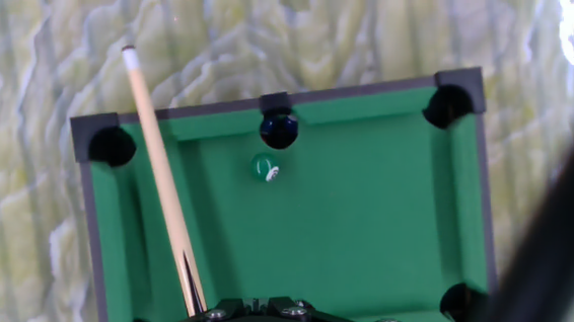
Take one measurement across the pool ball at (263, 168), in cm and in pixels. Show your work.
Real span ≈ 2.5 cm
Opposite edges: (257, 154), (269, 180)
Span in pixels = √((269 - 257)² + (180 - 154)²) = 29 px
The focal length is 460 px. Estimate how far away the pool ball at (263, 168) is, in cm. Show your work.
Distance from the camera = focal length × real span / span in pixels = 460 × 2.5 / 29 = 39.7 cm
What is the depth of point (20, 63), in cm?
45.2
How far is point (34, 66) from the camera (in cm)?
45.2
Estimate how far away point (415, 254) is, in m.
0.408
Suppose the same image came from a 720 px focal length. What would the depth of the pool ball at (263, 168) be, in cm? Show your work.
Distance from the camera = focal length × real span / span in pixels = 720 × 2.5 / 29 = 62.1 cm
